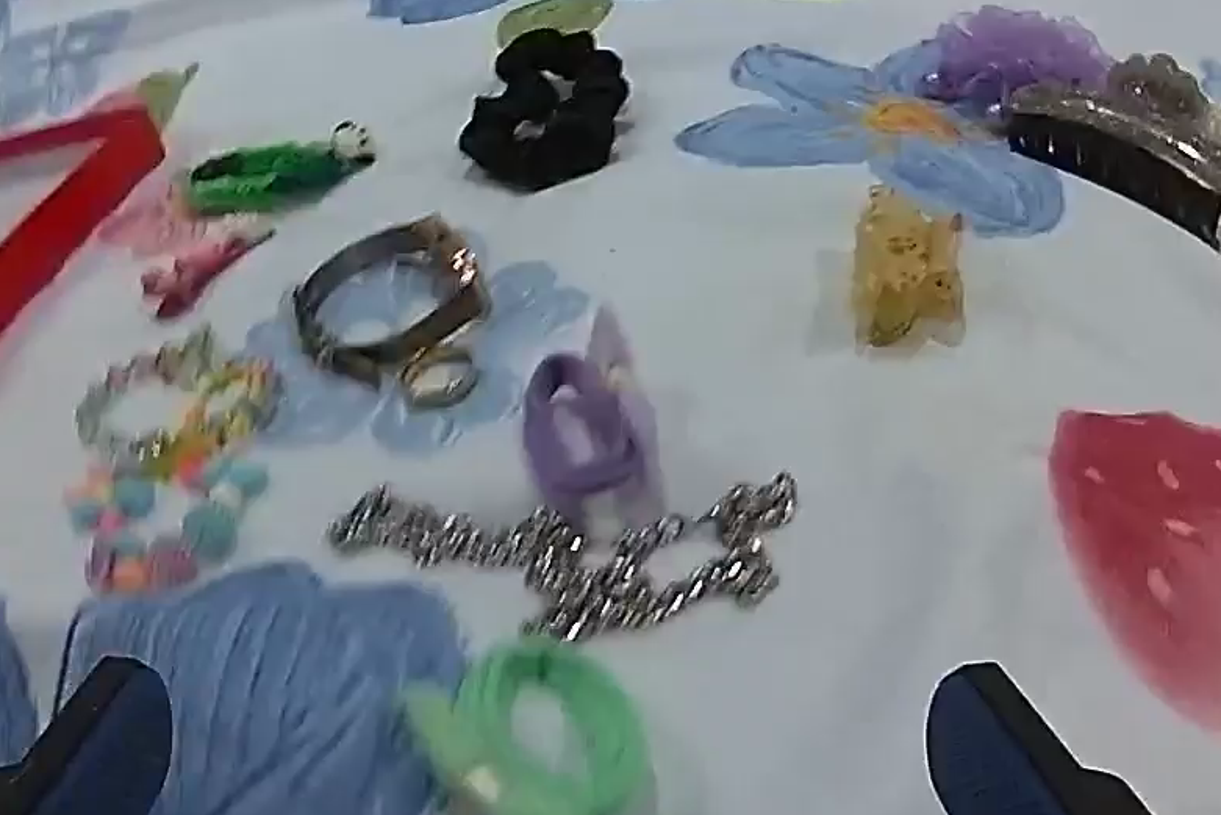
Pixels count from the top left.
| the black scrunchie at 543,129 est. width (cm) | 5.2 |
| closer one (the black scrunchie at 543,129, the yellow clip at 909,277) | yellow clip |
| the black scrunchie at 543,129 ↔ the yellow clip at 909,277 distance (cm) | 16.7 |
